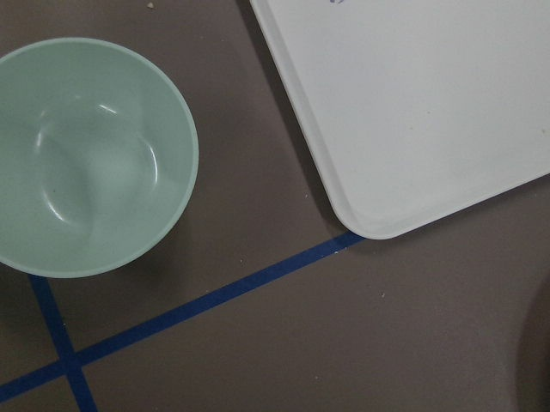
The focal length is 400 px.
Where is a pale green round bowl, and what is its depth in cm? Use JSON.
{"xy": [100, 146], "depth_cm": 25.8}
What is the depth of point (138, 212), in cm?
25.3
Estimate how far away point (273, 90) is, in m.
0.291
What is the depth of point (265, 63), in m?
0.293
